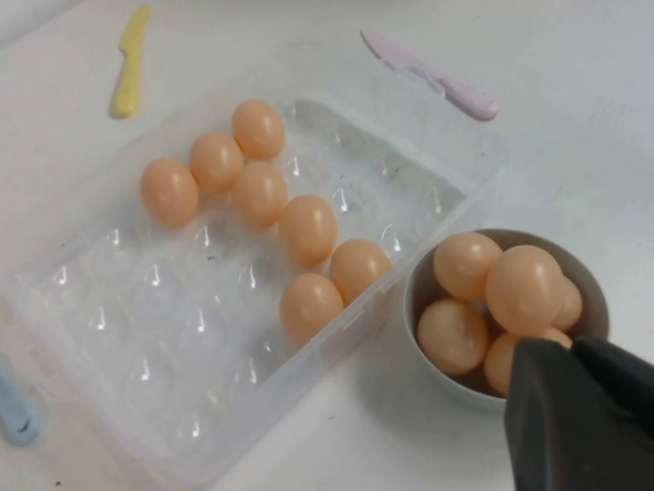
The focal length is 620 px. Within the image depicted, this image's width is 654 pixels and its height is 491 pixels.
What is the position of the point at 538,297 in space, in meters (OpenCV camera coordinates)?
(0.113, 0.025, 0.338)

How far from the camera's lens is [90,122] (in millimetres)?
591

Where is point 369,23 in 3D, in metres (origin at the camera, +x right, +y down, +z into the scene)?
(0.041, -0.234, 0.641)

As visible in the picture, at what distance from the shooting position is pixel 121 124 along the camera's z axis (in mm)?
585

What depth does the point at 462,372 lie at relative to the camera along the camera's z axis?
14.67 inches

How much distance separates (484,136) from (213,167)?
0.212 meters

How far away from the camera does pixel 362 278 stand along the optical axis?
39.6 centimetres

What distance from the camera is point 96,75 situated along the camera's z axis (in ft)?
2.083

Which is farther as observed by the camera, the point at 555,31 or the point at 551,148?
the point at 555,31

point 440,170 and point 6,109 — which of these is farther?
point 6,109

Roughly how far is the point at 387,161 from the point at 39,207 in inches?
11.63

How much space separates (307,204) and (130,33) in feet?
1.201

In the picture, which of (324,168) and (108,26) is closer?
(324,168)

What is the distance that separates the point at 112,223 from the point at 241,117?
0.135 metres

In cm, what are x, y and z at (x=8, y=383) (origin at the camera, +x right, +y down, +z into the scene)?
(-21.7, 8.9, 42.5)

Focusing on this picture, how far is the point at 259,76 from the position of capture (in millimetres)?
581

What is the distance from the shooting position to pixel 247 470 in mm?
381

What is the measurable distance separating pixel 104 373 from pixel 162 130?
0.704 ft

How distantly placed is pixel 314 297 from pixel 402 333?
0.235 ft

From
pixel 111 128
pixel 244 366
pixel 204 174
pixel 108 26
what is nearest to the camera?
pixel 244 366

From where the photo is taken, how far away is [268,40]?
641mm

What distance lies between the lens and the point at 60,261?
490 millimetres

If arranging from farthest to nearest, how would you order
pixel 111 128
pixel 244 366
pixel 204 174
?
pixel 111 128
pixel 204 174
pixel 244 366
